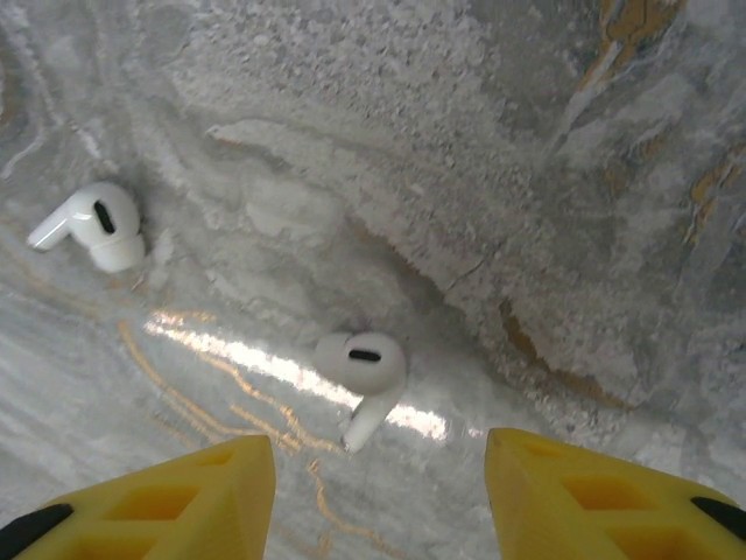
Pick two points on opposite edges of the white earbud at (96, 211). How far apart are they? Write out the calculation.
Real span: about 1.6 cm
Edges: (85, 246), (106, 182)
Span in the image = sqrt((106 - 85)^2 + (246 - 182)^2) = 67 px
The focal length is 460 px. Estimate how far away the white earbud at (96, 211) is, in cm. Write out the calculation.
Depth = focal length * real span / span in the image = 460 * 1.6 / 67 = 11.0 cm
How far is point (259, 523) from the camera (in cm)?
8.4
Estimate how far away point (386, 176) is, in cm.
10.3
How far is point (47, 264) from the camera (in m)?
0.13
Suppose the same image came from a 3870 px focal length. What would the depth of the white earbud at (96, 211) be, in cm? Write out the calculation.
Depth = focal length * real span / span in the image = 3870 * 1.6 / 67 = 92.4 cm
